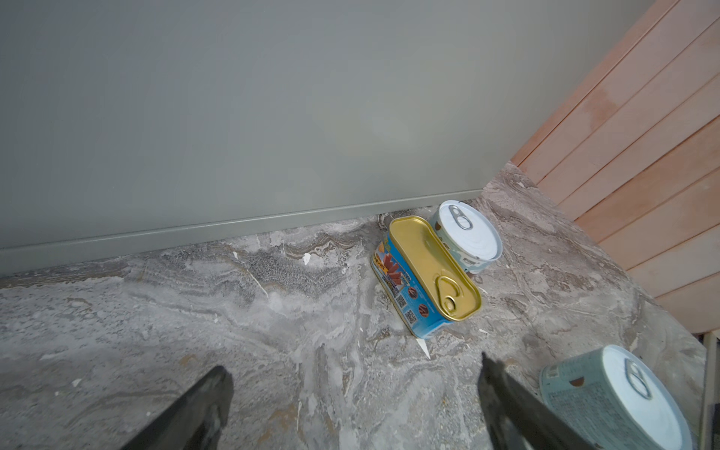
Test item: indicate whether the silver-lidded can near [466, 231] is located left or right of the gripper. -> The side of the gripper that the silver-lidded can near [466, 231] is on is the right.
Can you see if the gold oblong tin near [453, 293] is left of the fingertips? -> no
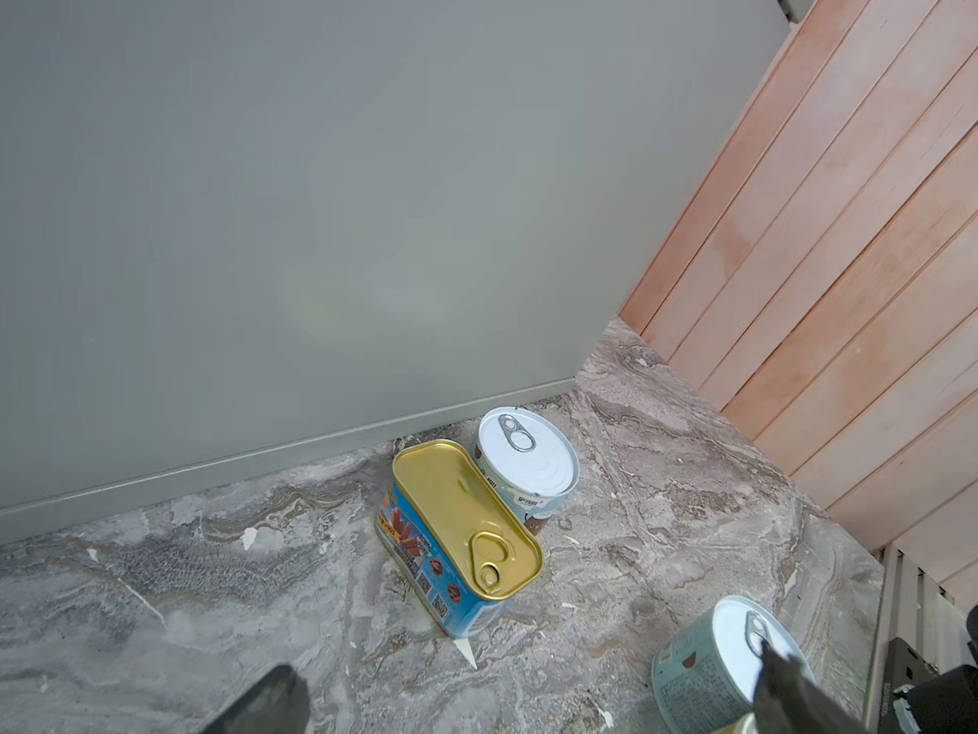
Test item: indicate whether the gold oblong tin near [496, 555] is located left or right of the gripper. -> The side of the gripper that the gold oblong tin near [496, 555] is on is the left.
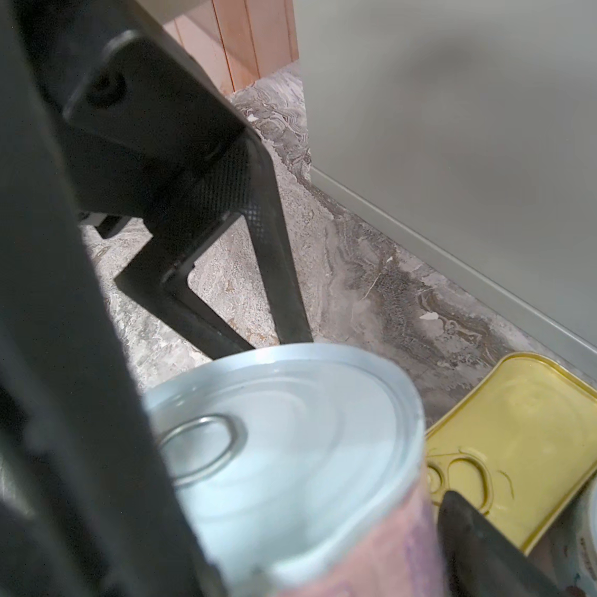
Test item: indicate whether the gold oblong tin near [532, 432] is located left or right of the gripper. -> The side of the gripper that the gold oblong tin near [532, 432] is on is the right.
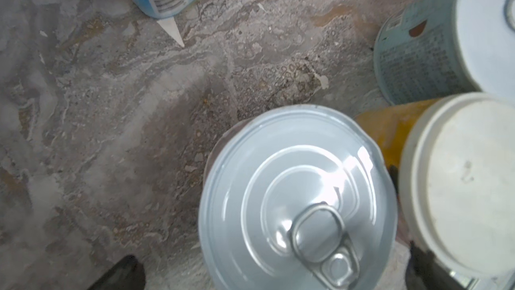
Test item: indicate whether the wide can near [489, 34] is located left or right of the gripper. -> The side of the gripper that the wide can near [489, 34] is on is the right.
